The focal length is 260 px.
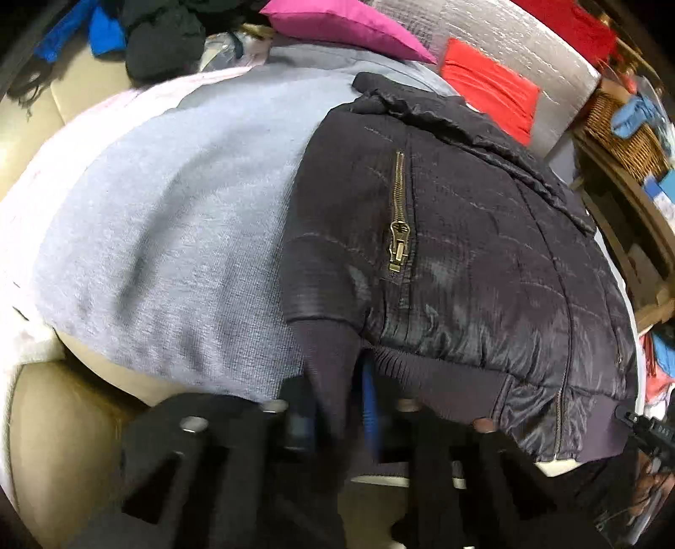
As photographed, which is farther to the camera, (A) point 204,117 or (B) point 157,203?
(A) point 204,117

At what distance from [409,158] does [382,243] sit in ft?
0.401

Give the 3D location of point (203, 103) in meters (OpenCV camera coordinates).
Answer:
(-0.174, -0.246, 0.245)

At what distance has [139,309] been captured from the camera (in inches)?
4.56

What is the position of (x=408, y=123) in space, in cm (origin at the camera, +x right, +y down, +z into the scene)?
(9.0, -20.5, 26.6)

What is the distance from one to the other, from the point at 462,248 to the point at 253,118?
240 millimetres

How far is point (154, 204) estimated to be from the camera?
14.8cm

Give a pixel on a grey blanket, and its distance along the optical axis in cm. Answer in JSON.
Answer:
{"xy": [168, 253], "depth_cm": 13.5}

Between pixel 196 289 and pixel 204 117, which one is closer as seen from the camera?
pixel 196 289

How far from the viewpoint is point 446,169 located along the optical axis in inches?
8.96

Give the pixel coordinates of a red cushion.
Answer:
(489, 85)

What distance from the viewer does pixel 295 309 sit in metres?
0.118

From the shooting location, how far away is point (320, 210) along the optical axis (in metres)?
0.155

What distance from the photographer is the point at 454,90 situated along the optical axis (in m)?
0.533

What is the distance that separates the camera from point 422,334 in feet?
0.438

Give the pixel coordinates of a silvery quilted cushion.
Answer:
(527, 55)

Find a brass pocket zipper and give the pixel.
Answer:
(399,220)

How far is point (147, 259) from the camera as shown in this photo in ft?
0.428

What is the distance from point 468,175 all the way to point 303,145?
17.1 cm

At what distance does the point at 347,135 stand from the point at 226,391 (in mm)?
228

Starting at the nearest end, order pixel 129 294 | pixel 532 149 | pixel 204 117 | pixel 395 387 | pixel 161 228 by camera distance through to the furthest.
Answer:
pixel 395 387 → pixel 129 294 → pixel 161 228 → pixel 204 117 → pixel 532 149

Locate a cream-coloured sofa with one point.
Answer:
[63, 443]

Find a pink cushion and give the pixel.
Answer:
(349, 25)
